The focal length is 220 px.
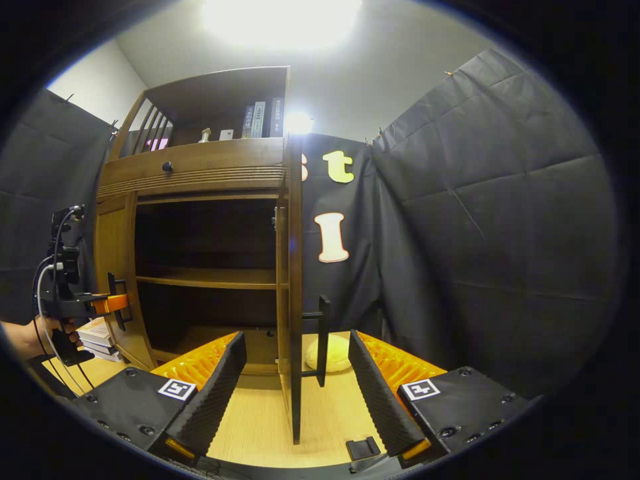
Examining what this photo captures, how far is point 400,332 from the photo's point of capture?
0.89 m

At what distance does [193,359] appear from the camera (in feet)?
0.29

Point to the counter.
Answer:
[257, 427]

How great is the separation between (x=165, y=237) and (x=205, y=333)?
478 mm

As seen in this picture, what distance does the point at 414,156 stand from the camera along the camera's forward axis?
874mm

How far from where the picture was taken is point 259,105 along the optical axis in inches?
23.31

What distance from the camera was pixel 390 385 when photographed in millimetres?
76

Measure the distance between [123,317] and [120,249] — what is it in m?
0.15

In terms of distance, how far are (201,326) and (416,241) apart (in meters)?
1.04

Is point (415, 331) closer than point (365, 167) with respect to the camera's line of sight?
Yes

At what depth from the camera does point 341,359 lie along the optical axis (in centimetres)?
57.1

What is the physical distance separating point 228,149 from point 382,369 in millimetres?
524

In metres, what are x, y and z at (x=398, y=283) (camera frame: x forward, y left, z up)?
(0.967, -0.382, -0.235)

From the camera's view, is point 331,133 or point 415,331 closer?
point 415,331

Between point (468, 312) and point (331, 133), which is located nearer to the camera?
point (468, 312)

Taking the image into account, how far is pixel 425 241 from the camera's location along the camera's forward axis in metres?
0.83

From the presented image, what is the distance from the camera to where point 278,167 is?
44.9 cm

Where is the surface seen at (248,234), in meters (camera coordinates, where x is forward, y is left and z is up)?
(0.786, 0.273, 0.026)
